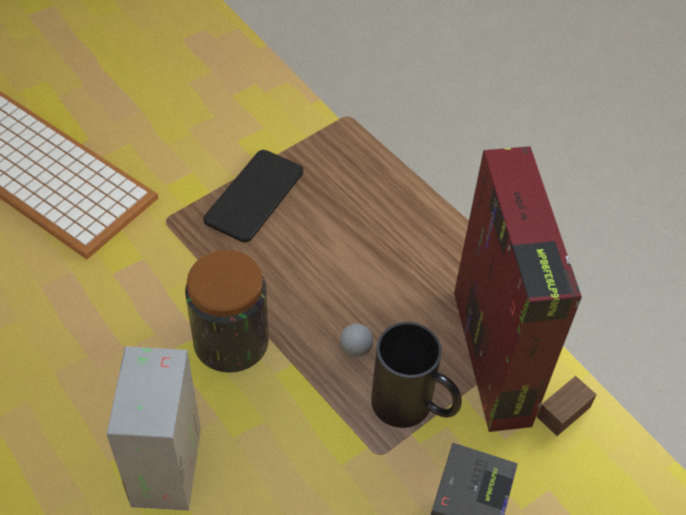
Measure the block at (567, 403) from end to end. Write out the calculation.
Physical span: about 6.5 cm
Edge pixels: (544, 424), (588, 386)
Span in pixels = sqrt((588 - 544)^2 + (424 - 386)^2) = 58 px
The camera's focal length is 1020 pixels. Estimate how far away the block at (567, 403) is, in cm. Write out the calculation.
Distance from the camera = focal length * physical span / span in pixels = 1020 * 6.5 / 58 = 114.3 cm
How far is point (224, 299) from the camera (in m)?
1.101
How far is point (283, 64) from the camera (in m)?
1.517
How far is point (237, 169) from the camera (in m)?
1.389
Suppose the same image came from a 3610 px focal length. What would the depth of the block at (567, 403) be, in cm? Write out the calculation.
Distance from the camera = focal length * physical span / span in pixels = 3610 * 6.5 / 58 = 404.6 cm
